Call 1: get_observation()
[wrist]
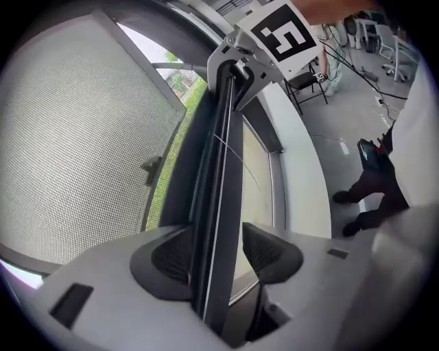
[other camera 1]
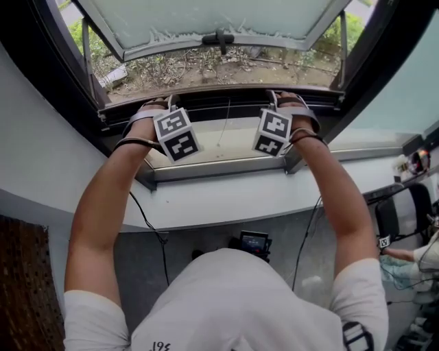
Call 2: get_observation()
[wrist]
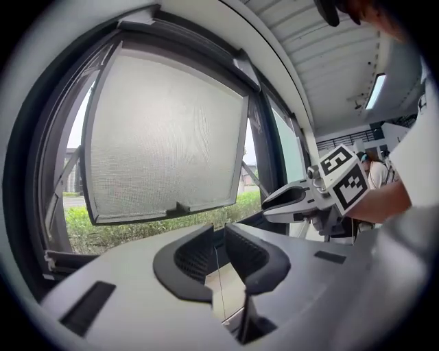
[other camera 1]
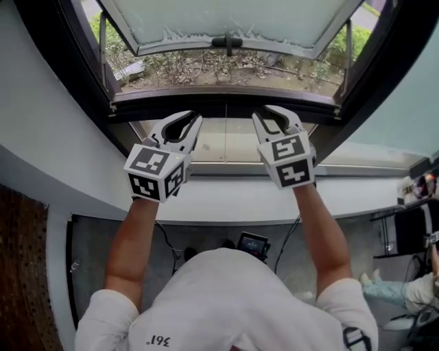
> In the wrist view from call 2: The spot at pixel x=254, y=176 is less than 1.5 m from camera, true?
Yes.
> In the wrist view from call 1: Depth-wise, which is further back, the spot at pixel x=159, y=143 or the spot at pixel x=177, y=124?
The spot at pixel x=177, y=124.
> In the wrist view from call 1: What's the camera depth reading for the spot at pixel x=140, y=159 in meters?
About 0.330 m.
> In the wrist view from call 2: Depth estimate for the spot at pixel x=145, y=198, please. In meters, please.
About 0.402 m.
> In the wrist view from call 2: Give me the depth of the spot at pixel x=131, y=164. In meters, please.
About 0.350 m.
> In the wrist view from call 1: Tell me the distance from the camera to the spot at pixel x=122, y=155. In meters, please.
About 0.271 m.
